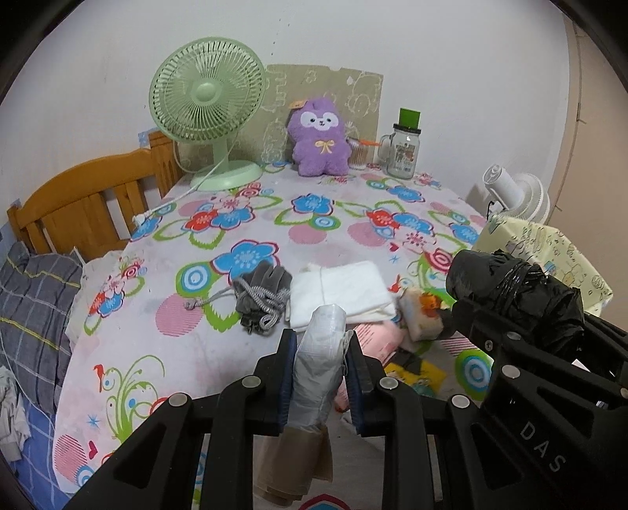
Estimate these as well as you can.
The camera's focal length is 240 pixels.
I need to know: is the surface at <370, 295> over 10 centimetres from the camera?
Yes.
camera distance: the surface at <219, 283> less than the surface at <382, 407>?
No.
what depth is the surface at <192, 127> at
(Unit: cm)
~33 centimetres.
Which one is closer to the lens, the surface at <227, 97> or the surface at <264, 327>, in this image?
The surface at <264, 327>.
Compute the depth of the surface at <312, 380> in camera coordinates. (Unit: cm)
~10 centimetres.
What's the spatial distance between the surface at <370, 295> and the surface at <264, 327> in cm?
~9 centimetres.
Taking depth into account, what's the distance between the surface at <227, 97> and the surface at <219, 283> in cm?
~32 centimetres.
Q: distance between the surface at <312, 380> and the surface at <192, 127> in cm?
~44 centimetres.
